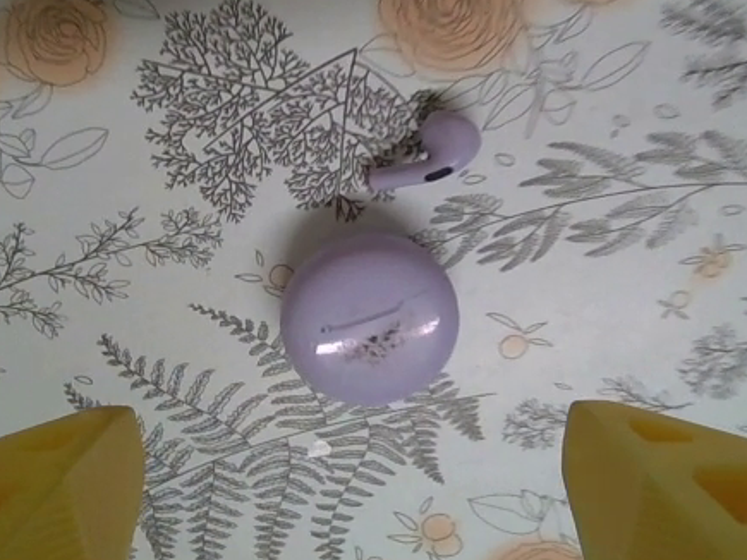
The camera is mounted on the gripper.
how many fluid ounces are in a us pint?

there are 16 us fluid ounces in a us pint.

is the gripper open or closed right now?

it's open

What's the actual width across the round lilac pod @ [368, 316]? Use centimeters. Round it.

5 centimetres wide.

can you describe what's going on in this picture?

a round, glossy lilac case and a matching wireless earbud are lying on a pale surface printed with ferns, leafy sprigs and orange flowers. the case has some dark scuffs on top. two yellow gripper fingers poke in at the bottom corners.

